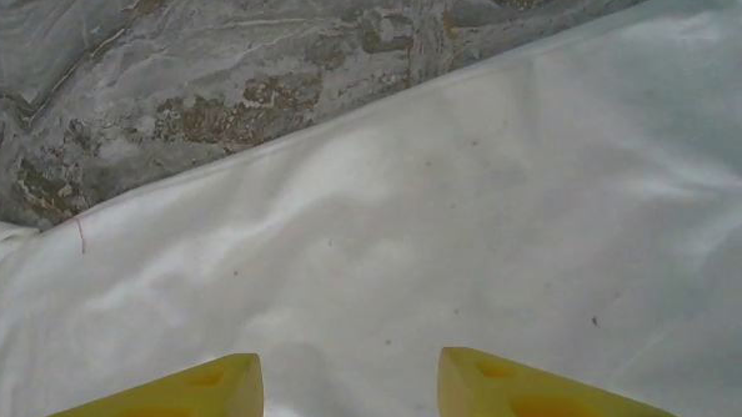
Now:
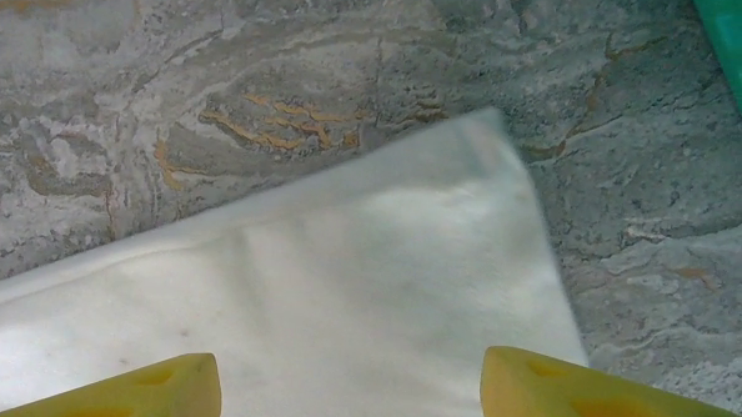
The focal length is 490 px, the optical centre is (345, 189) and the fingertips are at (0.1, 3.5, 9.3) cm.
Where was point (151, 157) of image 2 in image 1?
[440, 21]
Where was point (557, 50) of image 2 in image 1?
out of view
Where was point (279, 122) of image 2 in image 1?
out of view
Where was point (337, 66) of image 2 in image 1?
out of view
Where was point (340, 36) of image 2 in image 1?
out of view
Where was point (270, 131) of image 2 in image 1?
out of view
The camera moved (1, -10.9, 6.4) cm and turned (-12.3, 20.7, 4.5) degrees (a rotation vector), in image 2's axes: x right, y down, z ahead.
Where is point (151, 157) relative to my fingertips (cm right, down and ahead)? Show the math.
Same point in image 1: (440, 21)
Lens distortion: small
Without the rotation = (440, 21) rotated by (12.3, -20.7, -4.5) degrees = (241, -110)
Parallax in y = -110 - 157 = -267 px
Pixels from centre = -110 - 189 = -299 px
Depth = (focal length * move down - pixels from centre * move ahead) / parallax = (490 * (-10.9) - (-299) * 6.4) / (-267) = (-5341 - (-1913.6)) / (-267) = -3427.4 / (-267) = 12.8 cm
Right of the camera = (x - centre x) * depth / focal length = (151 - 345) * 12.8 / 490 = -5.1 cm
Down from the camera = (y - centre y) * depth / focal length = (157 - 189) * 12.8 / 490 = -0.8 cm
From the fingertips = (right, down, depth) - fingertips = (-5.1, -0.8, 12.8) - (0.1, 3.5, 9.3) = (-5.2, -4.3, 3.5) cm
Would the fingertips close on that exact spot? no
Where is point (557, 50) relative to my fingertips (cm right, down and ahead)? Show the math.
Same point in image 1: out of view, so can't triangulate
Depth by eye: about 10.9 cm
Right of the camera = (x - centre x) * depth / focal length = (557 - 345) * 10.9 / 490 = 4.7 cm
Down from the camera = (y - centre y) * depth / focal length = (50 - 189) * 10.9 / 490 = -3.1 cm
From the fingertips = (right, down, depth) - fingertips = (4.7, -3.1, 10.9) - (0.1, 3.5, 9.3) = (4.6, -6.6, 1.6) cm
Would the fingertips close on that exact spot? no
